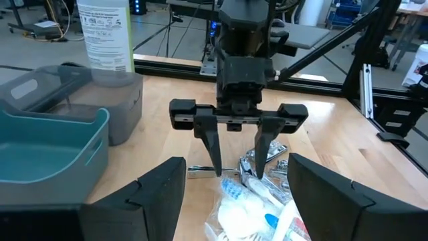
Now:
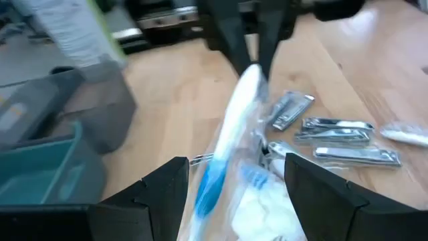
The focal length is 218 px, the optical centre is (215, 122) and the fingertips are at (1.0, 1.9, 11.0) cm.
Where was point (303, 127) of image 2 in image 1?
[278, 165]
